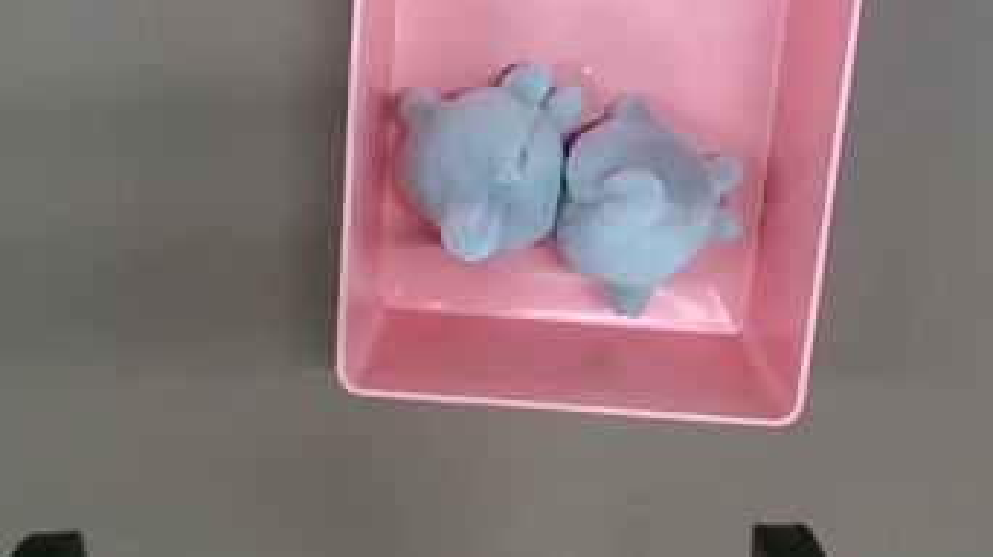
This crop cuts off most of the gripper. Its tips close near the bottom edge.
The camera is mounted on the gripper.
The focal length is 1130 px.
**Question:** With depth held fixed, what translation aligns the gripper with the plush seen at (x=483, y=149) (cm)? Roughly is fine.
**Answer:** 1 centimeter right and 0 centimeters up to line up with the plush seen at (x=483, y=149).

